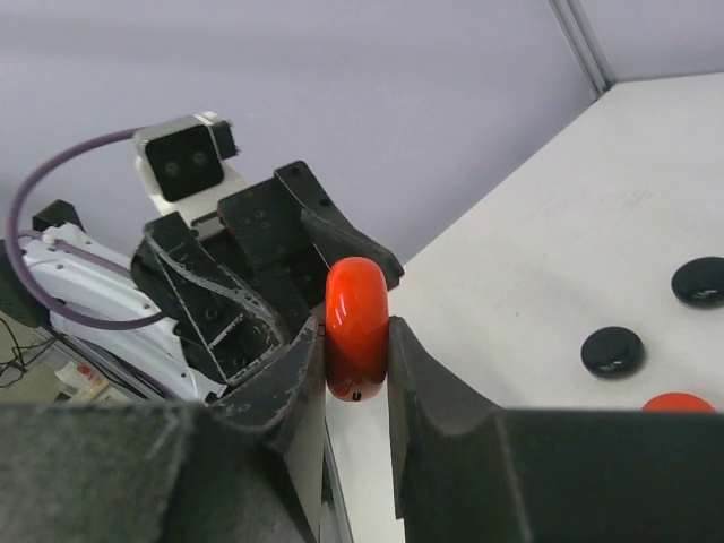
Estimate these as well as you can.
1. Tell me which of the point at x=424, y=86 and the point at x=259, y=353 sits nearer to the lens.
The point at x=259, y=353.
2. Is it the point at x=458, y=102 or the point at x=378, y=408 that's closer to the camera?
The point at x=378, y=408.
3. What's the straight distance from the point at x=424, y=86 over to the point at x=259, y=353? [centimetres]
67.7 centimetres.
4. What is the depth value of the point at x=485, y=199? [centimetres]
75.4 centimetres.
5. Give me the range from the camera to the point at x=104, y=184. [centimetres]
69.6 centimetres.
6. The point at x=126, y=337 — depth? [centimetres]
46.7 centimetres.
7. What is the direct line distance between the point at x=126, y=337 and the point at x=458, y=102? [centimetres]
65.0 centimetres.
8. Taking depth into account, what's the distance between the point at x=378, y=408 and the point at x=104, y=184? [centimetres]
55.2 centimetres.
